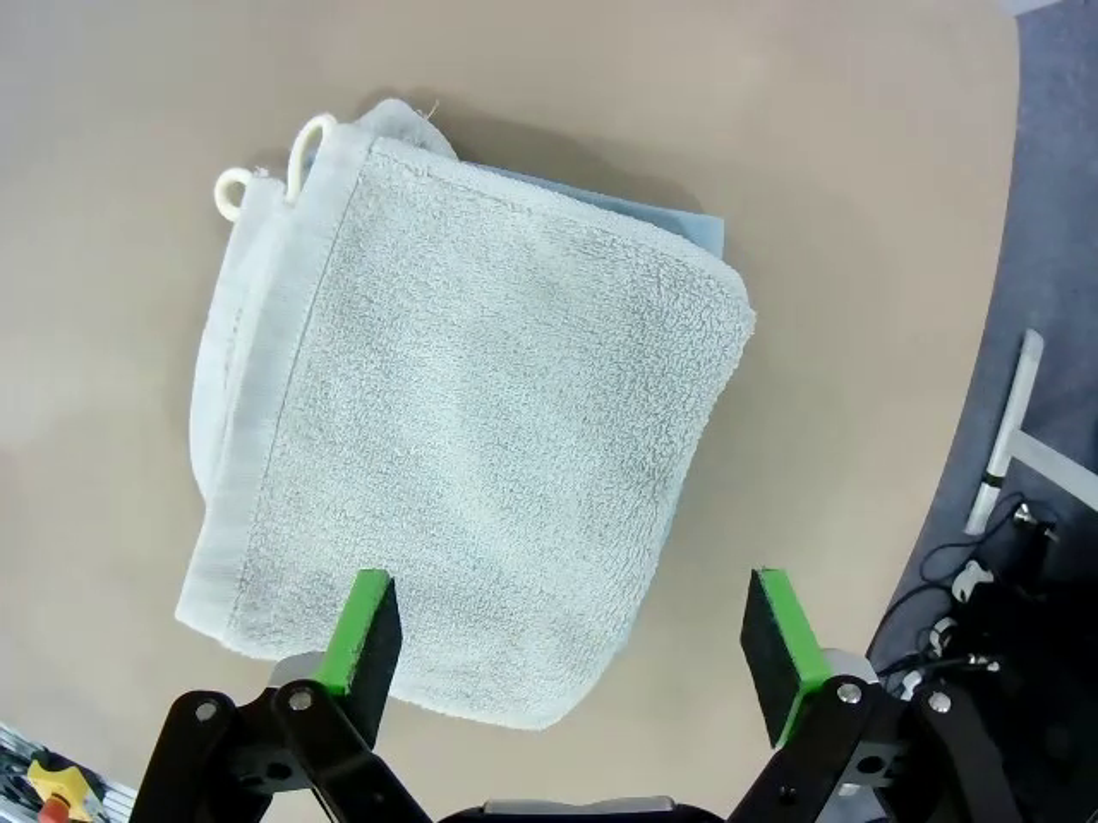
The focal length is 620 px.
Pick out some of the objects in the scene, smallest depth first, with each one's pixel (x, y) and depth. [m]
light blue towel: [491, 393]; 0.216 m
blue cloth: [707, 232]; 0.219 m
white metal stand: [1011, 443]; 1.141 m

